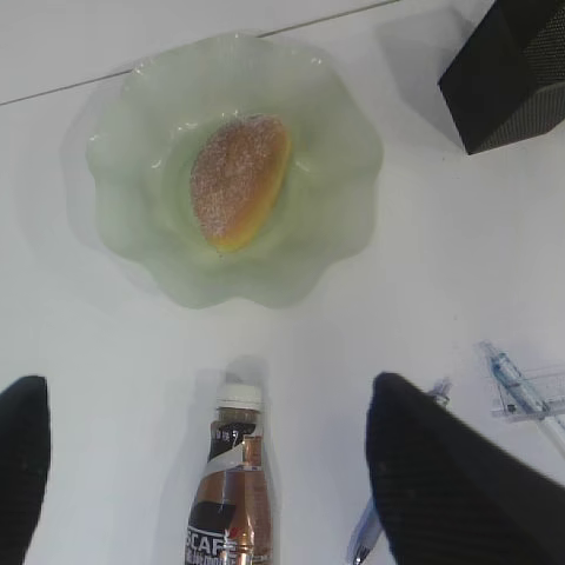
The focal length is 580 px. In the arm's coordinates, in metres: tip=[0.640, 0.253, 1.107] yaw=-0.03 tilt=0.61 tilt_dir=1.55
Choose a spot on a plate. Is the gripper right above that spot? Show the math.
Plate: pixel (186, 91)
Going straight down, the gripper lands at: (205, 410)
Gap right in the picture ≈ -0.017 m
Gap up in the picture ≈ 0.248 m
Picture right, in the arm's axes = (cos(yaw), sin(yaw)) = (cos(-0.03), sin(-0.03)) = (1.000, -0.030)
Picture up, in the arm's axes = (-sin(yaw), cos(yaw)) = (0.030, 1.000)
Move = gap right · picture right + gap up · picture up = -0.017 · (1.000, -0.030) + 0.248 · (0.030, 1.000) = (-0.010, 0.249) m
Target = tip + move = (0.640, 0.253) + (-0.010, 0.249) = (0.630, 0.502) m
Length of the move = √((-0.010)² + 0.249²) = 0.249 m
Lined up (within 0.02 m)? 0.249 ≥ 0.02, so no
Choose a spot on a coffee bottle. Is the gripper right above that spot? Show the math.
Coffee bottle: pixel (230, 514)
Going straight down, the gripper lands at: (205, 410)
Gap right in the picture ≈ 0.016 m
Gap up in the picture ≈ -0.065 m
Picture right, in the arm's axes = (cos(yaw), sin(yaw)) = (cos(-0.03), sin(-0.03)) = (1.000, -0.030)
Picture up, in the arm's axes = (-sin(yaw), cos(yaw)) = (0.030, 1.000)
Move = gap right · picture right + gap up · picture up = 0.016 · (1.000, -0.030) + (-0.065) · (0.030, 1.000) = (0.014, -0.065) m
Target = tip + move = (0.640, 0.253) + (0.014, -0.065) = (0.654, 0.188) m
Length of the move = √(0.014² + (-0.065)²) = 0.066 m
Lined up (within 0.02 m)? 0.066 ≥ 0.02, so no
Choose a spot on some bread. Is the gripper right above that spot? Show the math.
Bread: pixel (240, 164)
Going straight down, the gripper lands at: (205, 410)
Gap right in the picture ≈ 0.024 m
Gap up in the picture ≈ 0.170 m
Picture right, in the arm's axes = (cos(yaw), sin(yaw)) = (cos(-0.03), sin(-0.03)) = (1.000, -0.030)
Picture up, in the arm's axes = (-sin(yaw), cos(yaw)) = (0.030, 1.000)
Move = gap right · picture right + gap up · picture up = 0.024 · (1.000, -0.030) + 0.170 · (0.030, 1.000) = (0.029, 0.169) m
Target = tip + move = (0.640, 0.253) + (0.029, 0.169) = (0.669, 0.422) m
Length of the move = √(0.029² + 0.169²) = 0.171 m
Lined up (within 0.02 m)? 0.171 ≥ 0.02, so no
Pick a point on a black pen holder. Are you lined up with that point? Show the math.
Black pen holder: pixel (507, 87)
Going straight down, the gripper lands at: (205, 410)
Gap right in the picture ≈ 0.209 m
Gap up in the picture ≈ 0.222 m
Picture right, in the arm's axes = (cos(yaw), sin(yaw)) = (cos(-0.03), sin(-0.03)) = (1.000, -0.030)
Picture up, in the arm's axes = (-sin(yaw), cos(yaw)) = (0.030, 1.000)
Move = gap right · picture right + gap up · picture up = 0.209 · (1.000, -0.030) + 0.222 · (0.030, 1.000) = (0.216, 0.216) m
Target = tip + move = (0.640, 0.253) + (0.216, 0.216) = (0.856, 0.469) m
Length of the move = √(0.216² + 0.216²) = 0.305 m
Lined up (within 0.02 m)? 0.305 ≥ 0.02, so no
